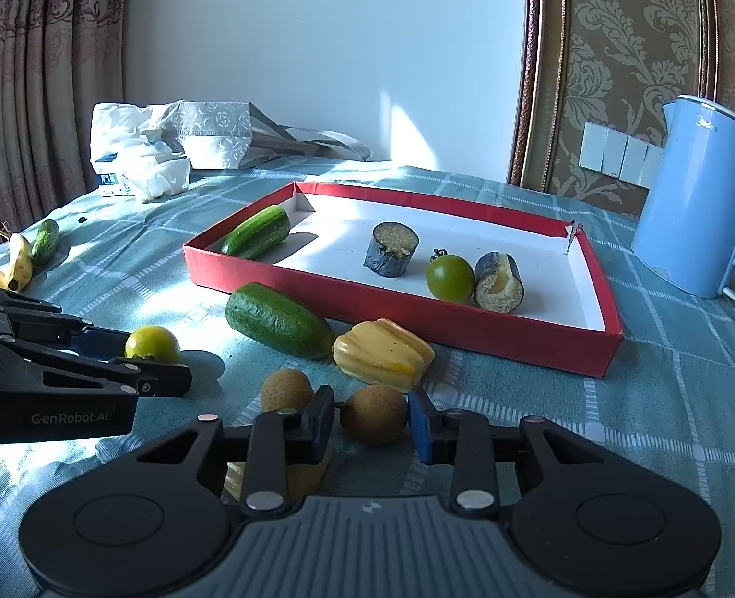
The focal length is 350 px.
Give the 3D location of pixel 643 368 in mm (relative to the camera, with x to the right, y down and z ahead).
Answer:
(199, 49, 200)

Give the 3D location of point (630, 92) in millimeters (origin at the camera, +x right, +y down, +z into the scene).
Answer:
(475, -380, 438)

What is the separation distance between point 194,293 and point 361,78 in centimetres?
66.5

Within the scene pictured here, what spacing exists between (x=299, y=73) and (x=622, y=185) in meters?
0.749

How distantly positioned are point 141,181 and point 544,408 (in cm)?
55.0

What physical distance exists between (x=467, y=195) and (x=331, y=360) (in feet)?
1.234

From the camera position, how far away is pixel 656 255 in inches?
12.94

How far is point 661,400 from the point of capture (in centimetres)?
17.3

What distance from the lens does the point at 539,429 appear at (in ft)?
0.259

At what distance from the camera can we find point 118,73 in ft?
2.767

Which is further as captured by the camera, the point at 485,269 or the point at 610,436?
the point at 485,269

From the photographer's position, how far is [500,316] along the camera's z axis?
0.622 feet

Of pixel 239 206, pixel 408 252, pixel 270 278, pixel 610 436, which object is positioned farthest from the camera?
pixel 239 206

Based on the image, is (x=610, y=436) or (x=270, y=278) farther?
(x=270, y=278)

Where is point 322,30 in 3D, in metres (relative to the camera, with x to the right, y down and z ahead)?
(-0.104, -0.618, 0.655)

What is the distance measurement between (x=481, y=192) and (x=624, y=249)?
0.745 feet

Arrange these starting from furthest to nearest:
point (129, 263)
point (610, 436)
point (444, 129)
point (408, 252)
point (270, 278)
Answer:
point (444, 129) → point (129, 263) → point (408, 252) → point (270, 278) → point (610, 436)

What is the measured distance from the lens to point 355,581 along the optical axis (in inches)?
1.50

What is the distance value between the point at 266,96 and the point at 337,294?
31.71 inches

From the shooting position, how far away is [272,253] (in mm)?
309

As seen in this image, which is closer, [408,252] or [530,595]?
[530,595]

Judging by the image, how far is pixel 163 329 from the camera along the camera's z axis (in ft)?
0.599

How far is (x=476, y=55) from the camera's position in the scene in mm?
572
